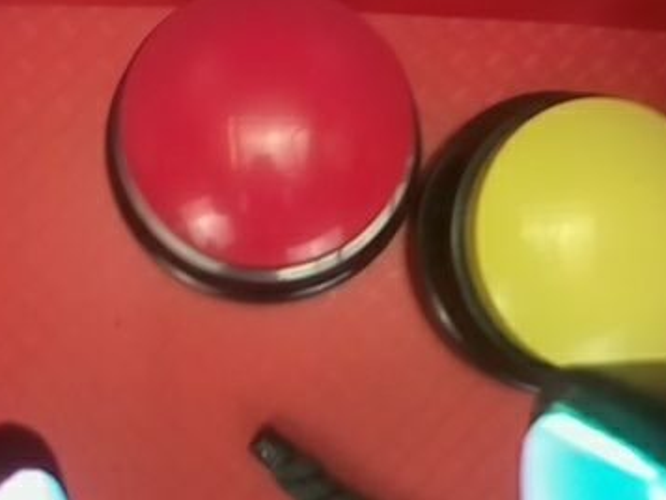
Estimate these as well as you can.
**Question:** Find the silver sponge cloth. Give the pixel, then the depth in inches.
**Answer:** I don't see any silver sponge cloth in this image.

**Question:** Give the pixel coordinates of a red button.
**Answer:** (265,125)

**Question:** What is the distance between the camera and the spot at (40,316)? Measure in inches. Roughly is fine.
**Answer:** 7 inches.

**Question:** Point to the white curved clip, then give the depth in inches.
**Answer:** I'd need a view that shows the white curved clip, and this one doesn't.

